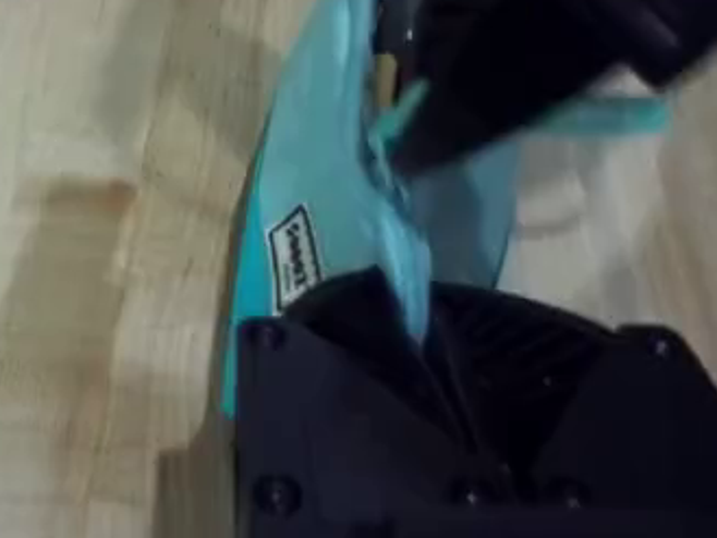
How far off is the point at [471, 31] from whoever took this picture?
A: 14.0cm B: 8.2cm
A: 14.0cm
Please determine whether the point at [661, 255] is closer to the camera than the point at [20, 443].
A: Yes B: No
B: No
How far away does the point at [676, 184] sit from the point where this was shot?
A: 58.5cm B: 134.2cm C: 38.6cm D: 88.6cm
C: 38.6cm
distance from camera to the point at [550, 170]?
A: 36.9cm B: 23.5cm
A: 36.9cm
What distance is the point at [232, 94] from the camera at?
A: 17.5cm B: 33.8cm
B: 33.8cm
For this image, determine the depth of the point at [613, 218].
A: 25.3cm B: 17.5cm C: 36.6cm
C: 36.6cm
